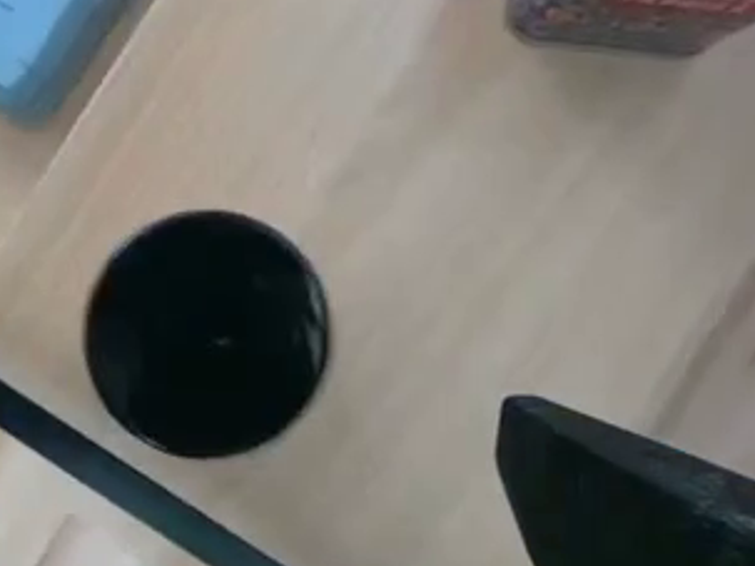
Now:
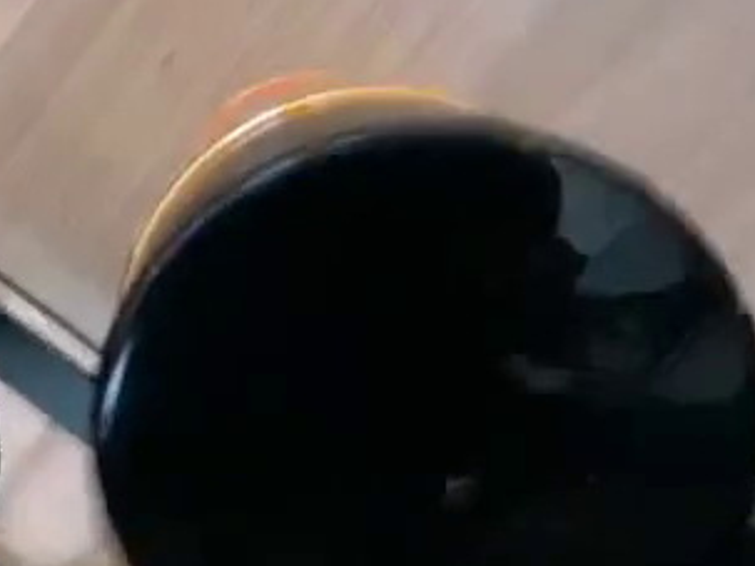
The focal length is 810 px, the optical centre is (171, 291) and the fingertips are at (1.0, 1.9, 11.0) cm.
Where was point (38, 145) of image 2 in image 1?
[30, 301]
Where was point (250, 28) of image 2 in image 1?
[166, 203]
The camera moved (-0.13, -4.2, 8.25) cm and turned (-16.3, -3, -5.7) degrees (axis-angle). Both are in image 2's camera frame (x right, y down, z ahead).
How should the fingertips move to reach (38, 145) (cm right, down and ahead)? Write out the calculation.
Same point in image 1: (30, 301)
Lens distortion: small
Without the rotation = (30, 301) rotated by (16.3, 3, 5.7) degrees = (80, 53)
Parallax in y = 53 - 145 = -92 px
Pixels from centre = 53 - 291 = -238 px
Depth = (focal length * move down - pixels from centre * move ahead) / parallax = (810 * (-4.2) - (-238) * 8.25) / (-92) = (-3402 - (-1963.5)) / (-92) = -1438.5 / (-92) = 15.6 cm
Right of the camera = (x - centre x) * depth / focal length = (38 - 171) * 15.6 / 810 = -2.6 cm
Down from the camera = (y - centre y) * depth / focal length = (145 - 291) * 15.6 / 810 = -2.8 cm
From the fingertips = (right, down, depth) - fingertips = (-2.6, -2.8, 15.6) - (1.0, 1.9, 11.0) = (-3.6, -4.7, 4.6) cm
If I closed now, would that point be between the fingertips? no
